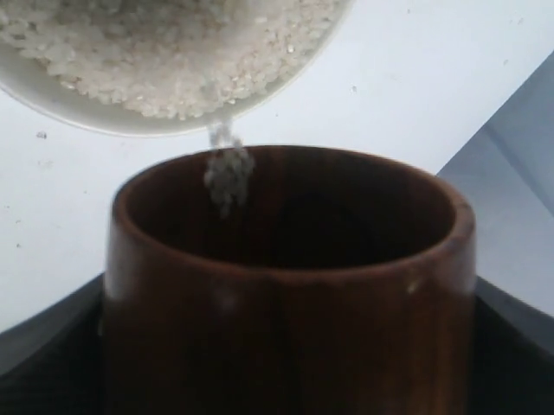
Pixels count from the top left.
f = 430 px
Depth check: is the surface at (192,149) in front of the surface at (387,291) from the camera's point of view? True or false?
False
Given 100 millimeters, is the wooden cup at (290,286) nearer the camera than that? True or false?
True
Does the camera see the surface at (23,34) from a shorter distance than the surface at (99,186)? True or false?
True
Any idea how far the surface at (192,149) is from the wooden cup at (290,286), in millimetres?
Approximately 214 millimeters
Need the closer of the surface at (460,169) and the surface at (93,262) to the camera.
The surface at (93,262)
